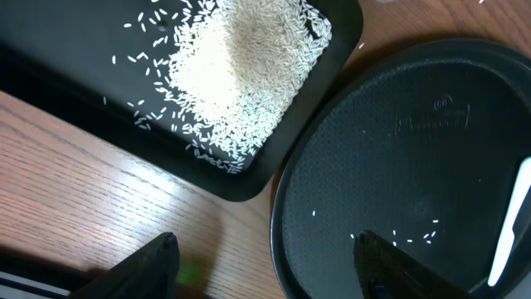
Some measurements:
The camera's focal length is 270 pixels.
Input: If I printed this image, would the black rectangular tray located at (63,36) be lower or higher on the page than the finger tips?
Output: higher
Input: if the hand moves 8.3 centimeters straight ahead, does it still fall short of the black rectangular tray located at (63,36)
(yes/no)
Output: yes
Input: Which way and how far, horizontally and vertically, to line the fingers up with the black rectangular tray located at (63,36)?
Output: left 15.8 centimeters, up 6.0 centimeters
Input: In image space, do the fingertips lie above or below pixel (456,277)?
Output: above
